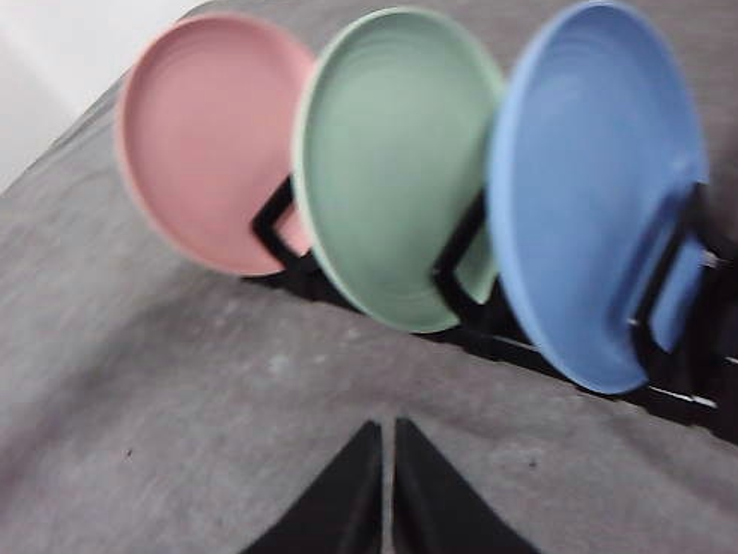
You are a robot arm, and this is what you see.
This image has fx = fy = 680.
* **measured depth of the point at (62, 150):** 0.903 m.
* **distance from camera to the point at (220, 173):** 0.542 m.
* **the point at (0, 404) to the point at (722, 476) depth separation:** 0.260 m.
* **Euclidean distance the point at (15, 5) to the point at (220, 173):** 1.140 m.
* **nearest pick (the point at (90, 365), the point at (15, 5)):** The point at (90, 365).
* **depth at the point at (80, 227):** 0.756 m.
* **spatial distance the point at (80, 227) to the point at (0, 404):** 0.223 m.
